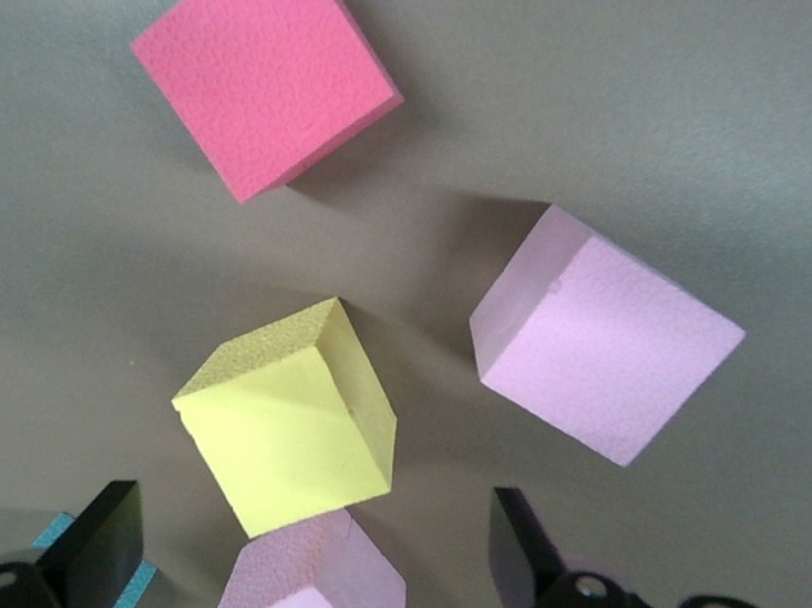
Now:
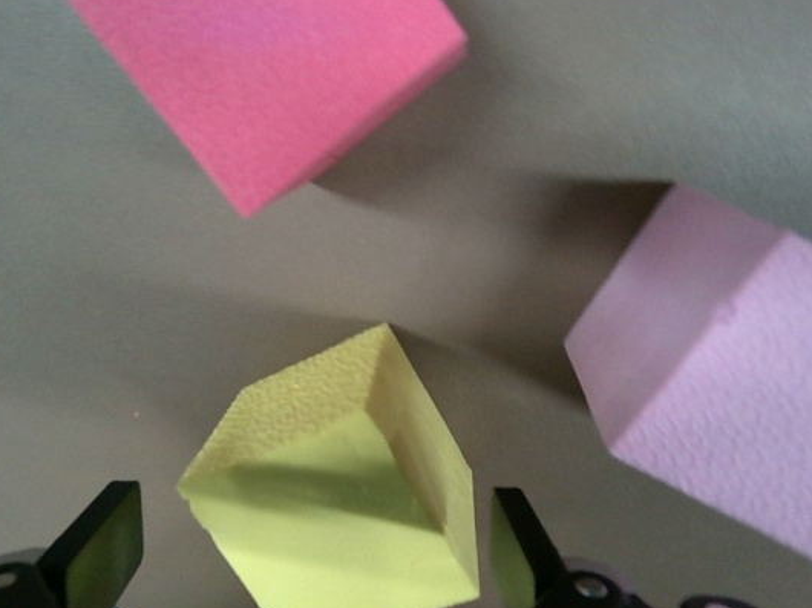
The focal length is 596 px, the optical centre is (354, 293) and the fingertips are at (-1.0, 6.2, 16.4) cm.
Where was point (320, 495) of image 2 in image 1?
[279, 410]
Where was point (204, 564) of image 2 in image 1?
[181, 494]
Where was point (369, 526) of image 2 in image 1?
[313, 436]
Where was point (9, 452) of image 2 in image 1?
[18, 391]
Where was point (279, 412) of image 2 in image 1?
[251, 354]
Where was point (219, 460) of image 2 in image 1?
[205, 383]
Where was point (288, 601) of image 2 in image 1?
[250, 493]
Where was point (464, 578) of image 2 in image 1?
[381, 478]
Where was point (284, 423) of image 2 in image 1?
[254, 359]
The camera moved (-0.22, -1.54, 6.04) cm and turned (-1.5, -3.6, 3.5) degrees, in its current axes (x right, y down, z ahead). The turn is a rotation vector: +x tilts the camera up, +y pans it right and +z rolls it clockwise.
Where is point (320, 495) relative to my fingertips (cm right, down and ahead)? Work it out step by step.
Same point in image 1: (279, 410)
Lens distortion: small
With the camera's turn undone = (279, 410) rotated by (1.5, 3.6, -3.5) degrees = (324, 396)
Shift in y = 396 − 495 = -99 px
Pixels from centre = 396 − 293 = 103 px
Depth = (focal length × move down − pixels from centre × move ahead) / shift = (596 × (-1.54) − 103 × 6.04) / (-99) = (-917.84 − 622.12) / (-99) = -1539.96 / (-99) = 15.6 cm
Right of the camera = (x − centre x) × depth / focal length = (320 − 354) × 15.6 / 596 = -0.9 cm
Down from the camera = (y − centre y) × depth / focal length = (495 − 293) × 15.6 / 596 = 5.3 cm
From the fingertips = (right, down, depth) − fingertips = (-0.9, 5.3, 15.6) − (-1.0, 6.2, 16.4) = (0.1, -0.9, -0.8) cm
Would closing now pinch that exact spot? yes
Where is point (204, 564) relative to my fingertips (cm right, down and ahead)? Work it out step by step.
Same point in image 1: (181, 494)
Lens distortion: small
With the camera's turn undone = (181, 494) rotated by (1.5, 3.6, -3.5) degrees = (234, 483)
Shift in y = 483 − 564 = -81 px
Pixels from centre = 483 − 293 = 190 px
Depth = (focal length × move down − pixels from centre × move ahead) / shift = (596 × (-1.54) − 190 × 6.04) / (-81) = (-917.84 − 1147.6) / (-81) = -2065.44 / (-81) = 25.5 cm
Right of the camera ≈ -6.5 cm
Down from the camera ≈ 11.8 cm
From the fingertips = (right, down, depth) − fingertips = (-6.5, 11.8, 25.5) − (-1.0, 6.2, 16.4) = (-5.5, 5.6, 9.1) cm
Would closing now pinch that exact spot? no
